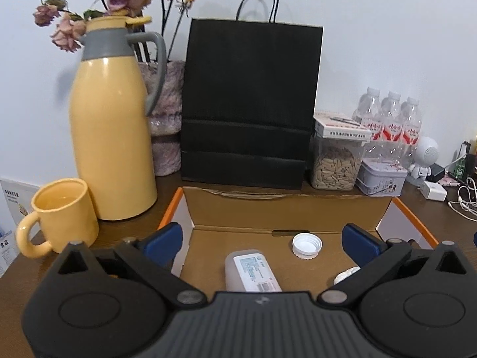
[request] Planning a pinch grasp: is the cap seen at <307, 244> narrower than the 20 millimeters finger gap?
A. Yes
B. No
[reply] B.
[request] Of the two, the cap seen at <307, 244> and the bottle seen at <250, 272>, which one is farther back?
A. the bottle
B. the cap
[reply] B.
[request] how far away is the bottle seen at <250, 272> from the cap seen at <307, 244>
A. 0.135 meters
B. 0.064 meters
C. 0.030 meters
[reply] A.
